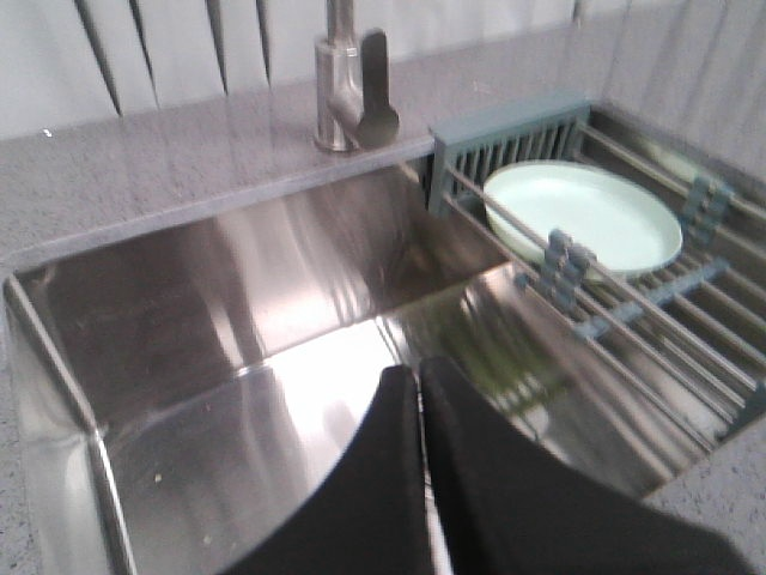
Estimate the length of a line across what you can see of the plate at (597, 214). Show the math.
Real size ≈ 17.4 cm
Edges: (506, 169), (677, 254)
Size in pixels = √((677 − 506)² + (254 − 169)²) = 191 px
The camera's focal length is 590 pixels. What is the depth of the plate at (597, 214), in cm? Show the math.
Distance from the camera = focal length × real size ÷ size in pixels = 590 × 17.4 ÷ 191 = 53.7 cm
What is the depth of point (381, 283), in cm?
59.8
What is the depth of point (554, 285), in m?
0.462
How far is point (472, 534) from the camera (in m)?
0.066
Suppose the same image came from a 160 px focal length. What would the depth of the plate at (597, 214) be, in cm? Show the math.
Distance from the camera = focal length × real size ÷ size in pixels = 160 × 17.4 ÷ 191 = 14.6 cm
